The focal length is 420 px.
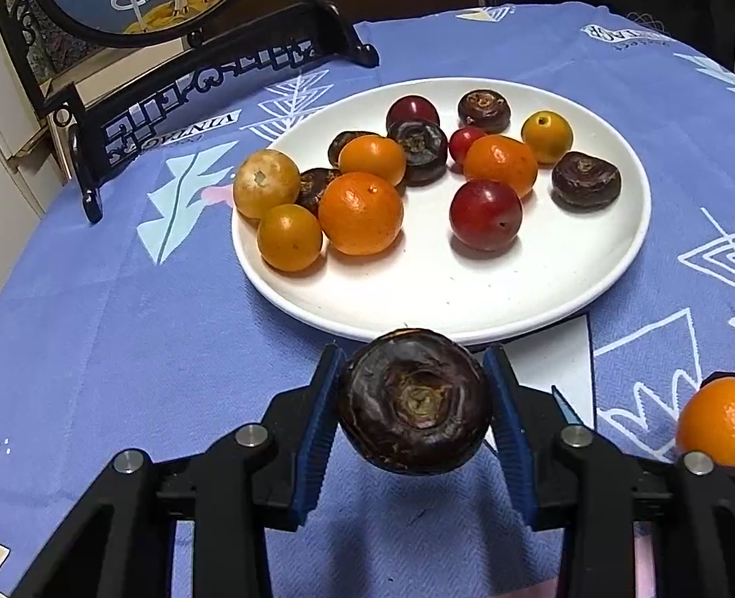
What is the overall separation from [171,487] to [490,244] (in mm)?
184

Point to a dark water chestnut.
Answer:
[415,422]

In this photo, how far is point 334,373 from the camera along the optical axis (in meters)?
0.111

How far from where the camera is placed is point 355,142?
24.3 cm

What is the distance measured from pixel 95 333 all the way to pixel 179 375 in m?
0.100

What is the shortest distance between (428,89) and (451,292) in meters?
0.201

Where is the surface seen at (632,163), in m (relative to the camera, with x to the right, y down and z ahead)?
(0.161, -0.080, 0.209)

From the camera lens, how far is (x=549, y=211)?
0.766ft

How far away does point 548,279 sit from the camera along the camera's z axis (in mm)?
203

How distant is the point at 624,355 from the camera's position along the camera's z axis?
17.3 centimetres

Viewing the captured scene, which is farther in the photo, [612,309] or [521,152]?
[521,152]

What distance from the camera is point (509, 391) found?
97 mm

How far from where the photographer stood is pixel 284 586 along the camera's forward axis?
0.143 meters

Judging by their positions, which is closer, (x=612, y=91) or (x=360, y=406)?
(x=360, y=406)

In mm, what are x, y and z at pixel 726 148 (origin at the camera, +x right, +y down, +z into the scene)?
(299, -119, 237)

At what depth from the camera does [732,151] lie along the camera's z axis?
0.233 metres

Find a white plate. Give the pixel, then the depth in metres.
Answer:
[451,290], 0.214 metres

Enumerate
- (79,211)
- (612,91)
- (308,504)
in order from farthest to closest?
(79,211), (612,91), (308,504)

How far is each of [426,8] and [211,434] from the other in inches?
47.97
